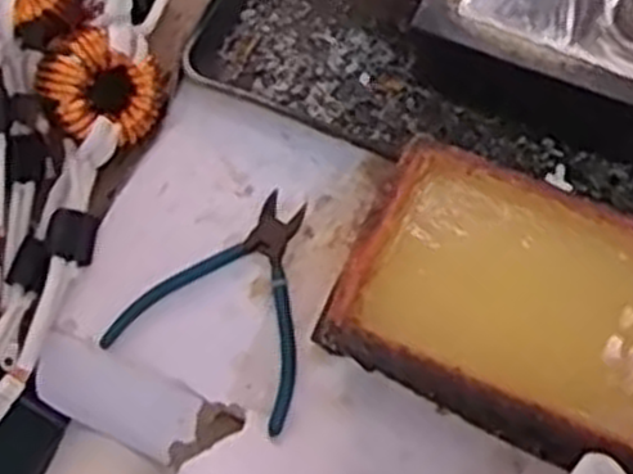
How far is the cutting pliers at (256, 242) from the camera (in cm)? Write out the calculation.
Edges: (99, 346), (305, 206)
Actual size across the view ≈ 15.5 cm
Size in the image = √((305 − 99)² + (346 − 206)²) = 249 px
Focal length ≈ 1000 px
Distance from the camera = focal length × actual size / size in the image = 1000 × 15.5 / 249 = 62.2 cm
